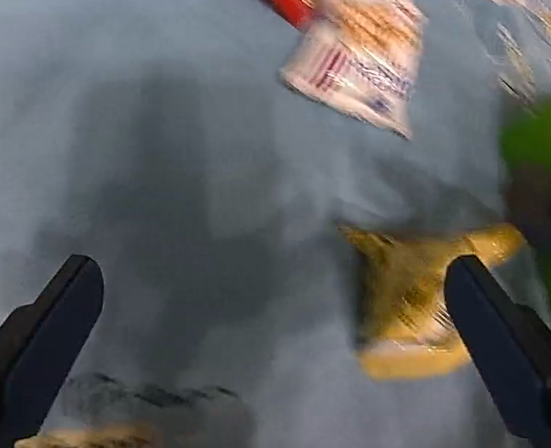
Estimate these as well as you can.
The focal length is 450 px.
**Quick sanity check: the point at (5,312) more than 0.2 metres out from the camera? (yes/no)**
No.

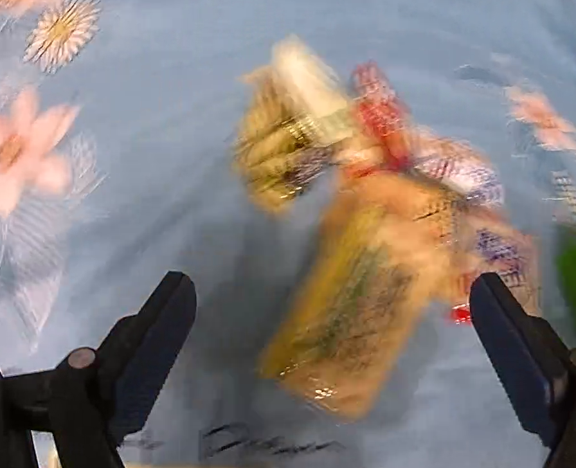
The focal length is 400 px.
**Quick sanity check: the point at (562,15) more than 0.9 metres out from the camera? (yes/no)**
No.

